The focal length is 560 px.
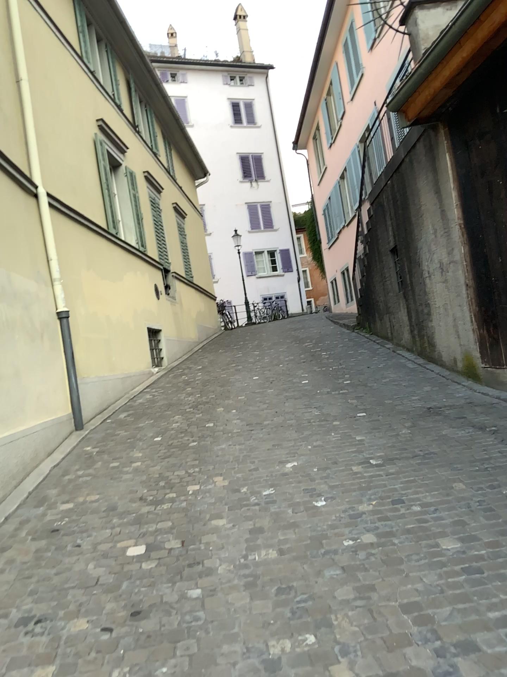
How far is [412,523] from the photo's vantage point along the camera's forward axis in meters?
3.15

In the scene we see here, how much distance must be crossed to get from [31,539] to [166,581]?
1.22 meters

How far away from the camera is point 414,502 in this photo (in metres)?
3.44

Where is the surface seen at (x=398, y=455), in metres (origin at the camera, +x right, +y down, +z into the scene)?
(1.12, 0.92, 4.39)

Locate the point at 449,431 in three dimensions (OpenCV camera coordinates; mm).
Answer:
(1683, 817, 4879)

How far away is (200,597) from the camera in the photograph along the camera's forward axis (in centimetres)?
265

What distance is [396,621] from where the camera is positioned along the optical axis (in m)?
2.28

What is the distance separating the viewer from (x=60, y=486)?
14.8ft

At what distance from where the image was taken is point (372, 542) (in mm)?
2990

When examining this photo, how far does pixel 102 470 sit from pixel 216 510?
152cm

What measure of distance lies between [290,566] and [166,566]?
26.6 inches

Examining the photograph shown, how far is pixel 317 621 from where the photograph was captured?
7.71 feet

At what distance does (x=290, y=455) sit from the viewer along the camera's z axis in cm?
472

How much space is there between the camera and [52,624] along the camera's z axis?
2576 millimetres

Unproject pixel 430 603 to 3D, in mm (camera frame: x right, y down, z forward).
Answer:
(742, 1123, 2379)
